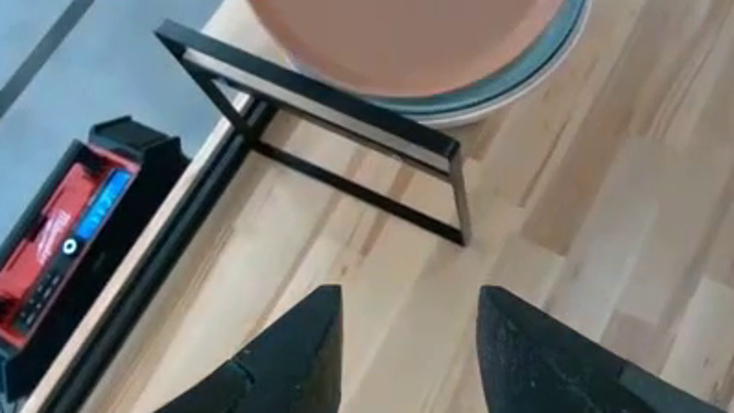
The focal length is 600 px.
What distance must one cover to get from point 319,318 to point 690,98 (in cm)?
48.4

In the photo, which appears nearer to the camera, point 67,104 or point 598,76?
point 598,76

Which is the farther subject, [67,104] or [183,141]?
[67,104]

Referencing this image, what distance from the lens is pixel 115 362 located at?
0.474 meters

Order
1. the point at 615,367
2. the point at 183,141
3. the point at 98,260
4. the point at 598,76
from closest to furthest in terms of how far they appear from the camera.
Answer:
the point at 615,367
the point at 598,76
the point at 98,260
the point at 183,141

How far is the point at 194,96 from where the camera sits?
1612mm

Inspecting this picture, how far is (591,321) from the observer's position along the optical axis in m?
0.425

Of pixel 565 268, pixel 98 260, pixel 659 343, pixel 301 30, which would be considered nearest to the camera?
pixel 301 30

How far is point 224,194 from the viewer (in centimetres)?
51.6

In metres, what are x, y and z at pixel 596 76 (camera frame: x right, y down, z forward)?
(0.192, -0.109, 0.501)

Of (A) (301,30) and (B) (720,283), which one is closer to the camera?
(A) (301,30)

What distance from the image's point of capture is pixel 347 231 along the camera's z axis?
0.484 m

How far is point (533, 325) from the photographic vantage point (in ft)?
0.286

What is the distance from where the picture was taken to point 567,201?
46.3 cm

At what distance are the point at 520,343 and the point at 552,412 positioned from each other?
1.1 centimetres

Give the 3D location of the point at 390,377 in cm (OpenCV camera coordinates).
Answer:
(1.7, 12.4, 43.4)

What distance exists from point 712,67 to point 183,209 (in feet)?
1.483

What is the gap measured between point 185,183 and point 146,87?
49.81 inches

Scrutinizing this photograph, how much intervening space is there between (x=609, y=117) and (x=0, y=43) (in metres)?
1.930

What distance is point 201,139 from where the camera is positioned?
60.97 inches

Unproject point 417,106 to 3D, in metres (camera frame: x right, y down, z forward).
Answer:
(0.027, -0.054, 0.323)

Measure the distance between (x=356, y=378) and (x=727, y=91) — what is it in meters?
0.371

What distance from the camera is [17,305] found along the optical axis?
101.2cm
